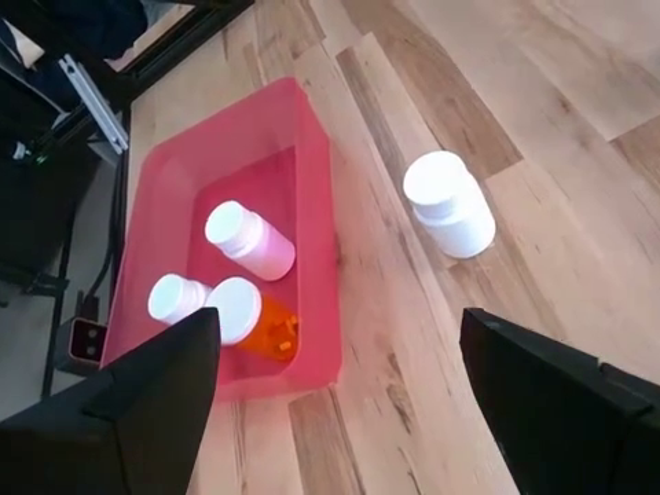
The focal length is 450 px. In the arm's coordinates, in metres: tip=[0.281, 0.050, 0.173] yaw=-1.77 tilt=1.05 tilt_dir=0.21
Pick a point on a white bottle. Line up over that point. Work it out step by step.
White bottle: pixel (442, 187)
Going straight down, the gripper lands at: (520, 434)
Error right in the image ≈ 0.004 m
Error up in the image ≈ 0.118 m
Image right, in the arm's axes = (cos(yaw), sin(yaw)) = (cos(-1.77), sin(-1.77)) = (-0.198, -0.980)
Image up, in the arm's axes = (-sin(yaw), cos(yaw)) = (0.980, -0.198)
Move = error right · image right + error up · image up = 0.004 · (-0.198, -0.980) + 0.118 · (0.980, -0.198) = (0.115, -0.027) m
New position = tip + move = (0.281, 0.050) + (0.115, -0.027) = (0.396, 0.023) m
Length of the move = √(0.115² + (-0.027)²) = 0.118 m
Lined up before moving (within 0.02 m)? 0.118 ≥ 0.02, so no
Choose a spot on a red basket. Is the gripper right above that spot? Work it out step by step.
Red basket: pixel (249, 158)
Going straight down, the gripper lands at: (520, 434)
Error right in the image ≈ -0.188 m
Error up in the image ≈ 0.278 m
Image right, in the arm's axes = (cos(yaw), sin(yaw)) = (cos(-1.77), sin(-1.77)) = (-0.198, -0.980)
Image up, in the arm's axes = (-sin(yaw), cos(yaw)) = (0.980, -0.198)
Move = error right · image right + error up · image up = -0.188 · (-0.198, -0.980) + 0.278 · (0.980, -0.198) = (0.310, 0.129) m
New position = tip + move = (0.281, 0.050) + (0.310, 0.129) = (0.591, 0.179) m
Length of the move = √(0.310² + 0.129²) = 0.336 m
Lined up (within 0.02 m)? 0.336 ≥ 0.02, so no
